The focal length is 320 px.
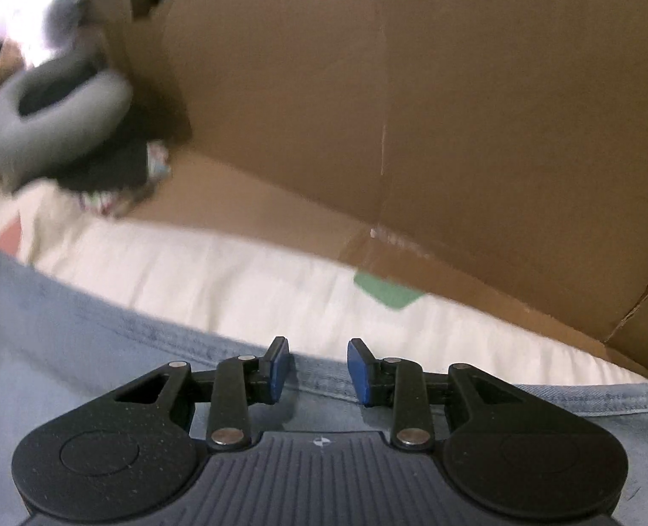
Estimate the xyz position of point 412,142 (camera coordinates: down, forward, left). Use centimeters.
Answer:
(-7.5, 18.1, -5.5)

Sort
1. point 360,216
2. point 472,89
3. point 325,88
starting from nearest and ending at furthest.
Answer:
point 472,89 < point 325,88 < point 360,216

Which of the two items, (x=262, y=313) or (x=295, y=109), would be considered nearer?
(x=262, y=313)

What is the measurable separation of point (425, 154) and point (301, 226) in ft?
0.40

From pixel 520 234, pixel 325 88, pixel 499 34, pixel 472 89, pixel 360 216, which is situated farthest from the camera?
pixel 360 216

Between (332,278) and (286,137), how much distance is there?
0.14 metres

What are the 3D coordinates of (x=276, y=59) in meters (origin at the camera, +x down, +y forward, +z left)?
(-0.159, 0.207, 0.037)

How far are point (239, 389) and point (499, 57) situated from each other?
0.17m

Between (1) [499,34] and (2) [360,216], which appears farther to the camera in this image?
(2) [360,216]

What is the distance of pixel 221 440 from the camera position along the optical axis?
54 millimetres

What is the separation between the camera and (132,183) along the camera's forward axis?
319 mm

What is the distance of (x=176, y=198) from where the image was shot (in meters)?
0.32

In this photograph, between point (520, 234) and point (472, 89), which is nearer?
point (472, 89)

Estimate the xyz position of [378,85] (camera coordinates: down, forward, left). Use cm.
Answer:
(-10.9, 17.1, -3.3)

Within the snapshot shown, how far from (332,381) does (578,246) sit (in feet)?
0.50

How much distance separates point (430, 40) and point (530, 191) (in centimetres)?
9.7

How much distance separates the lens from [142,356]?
14.8 cm

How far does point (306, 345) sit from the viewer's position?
163mm

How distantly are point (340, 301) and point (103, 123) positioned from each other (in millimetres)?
351

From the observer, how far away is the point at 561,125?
4.25 inches

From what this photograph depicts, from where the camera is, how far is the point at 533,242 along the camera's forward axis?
0.522ft

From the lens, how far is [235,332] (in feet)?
0.56

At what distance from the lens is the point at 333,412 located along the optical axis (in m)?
0.13
